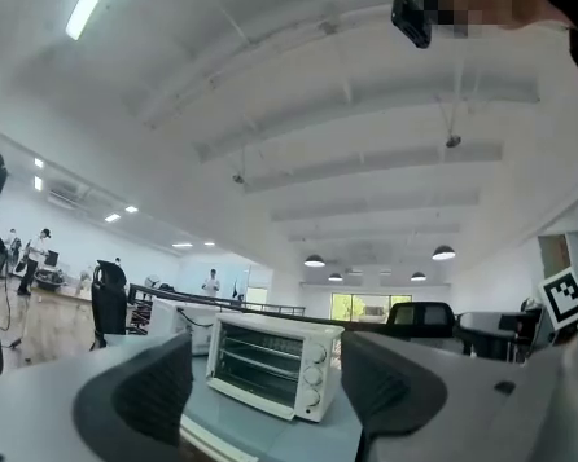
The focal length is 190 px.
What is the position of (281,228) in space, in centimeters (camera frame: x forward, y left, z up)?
(621.6, 22.3, 8.5)

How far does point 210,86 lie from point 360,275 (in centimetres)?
606.4

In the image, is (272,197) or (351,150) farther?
(272,197)

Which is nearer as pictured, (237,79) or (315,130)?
(237,79)

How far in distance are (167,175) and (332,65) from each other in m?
2.90

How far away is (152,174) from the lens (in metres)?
2.60

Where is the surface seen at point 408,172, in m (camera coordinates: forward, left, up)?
(3.597, -2.397, 1.168)

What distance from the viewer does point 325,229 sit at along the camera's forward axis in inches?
233.88

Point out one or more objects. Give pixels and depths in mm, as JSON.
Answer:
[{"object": "oven", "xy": [267, 363], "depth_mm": 537}]

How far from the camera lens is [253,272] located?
535.5 centimetres

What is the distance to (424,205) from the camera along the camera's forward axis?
4.20 m

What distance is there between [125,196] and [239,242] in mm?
2678

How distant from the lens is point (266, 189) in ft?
14.46

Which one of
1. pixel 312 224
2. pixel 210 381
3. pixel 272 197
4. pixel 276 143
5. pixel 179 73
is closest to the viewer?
pixel 210 381

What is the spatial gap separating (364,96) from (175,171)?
3.16 metres

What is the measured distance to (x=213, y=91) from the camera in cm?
206.4

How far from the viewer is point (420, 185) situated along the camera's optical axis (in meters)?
3.85

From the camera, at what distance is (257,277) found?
5313 mm
